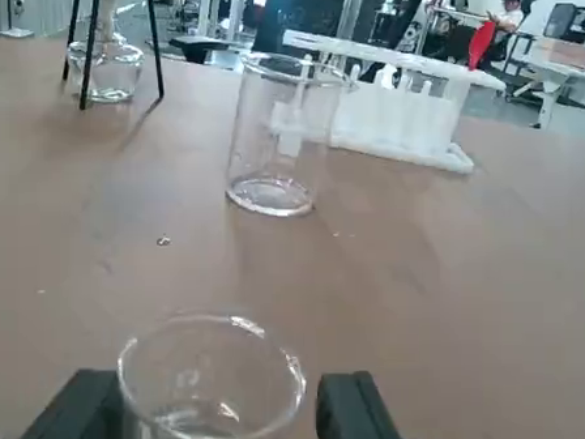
Less than 100cm between the lens and pixel x=214, y=174? -> Yes
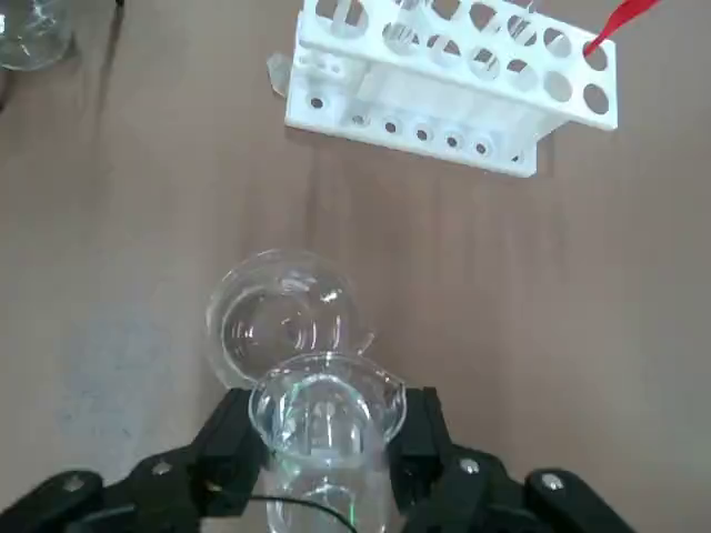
Less than 10cm between the lens and the brown table at x=133, y=222? -> No
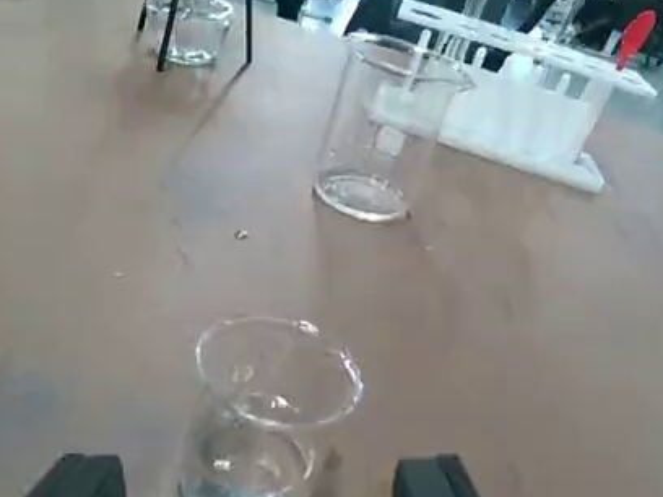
Less than 30cm between the lens and pixel x=103, y=33? -> No
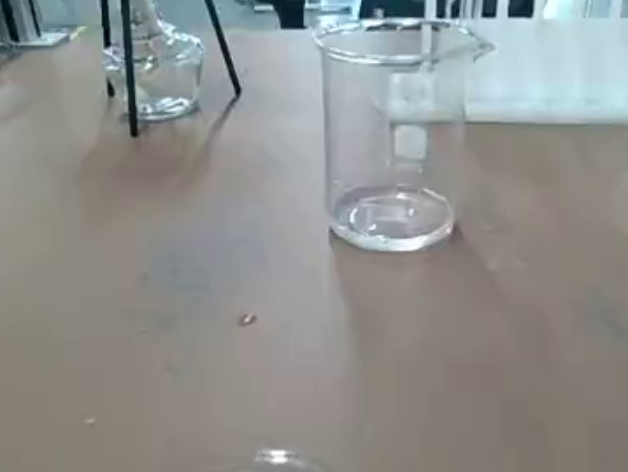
Less than 100cm between the lens and the stand at x=128, y=48? -> Yes
